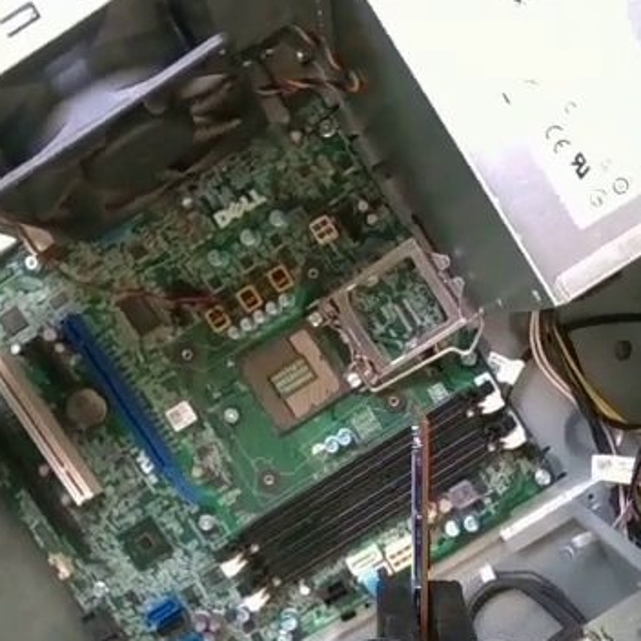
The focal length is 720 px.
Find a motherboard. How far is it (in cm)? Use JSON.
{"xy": [188, 390], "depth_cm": 35.9}
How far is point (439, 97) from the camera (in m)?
0.210
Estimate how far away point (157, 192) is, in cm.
29.7
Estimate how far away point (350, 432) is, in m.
0.362
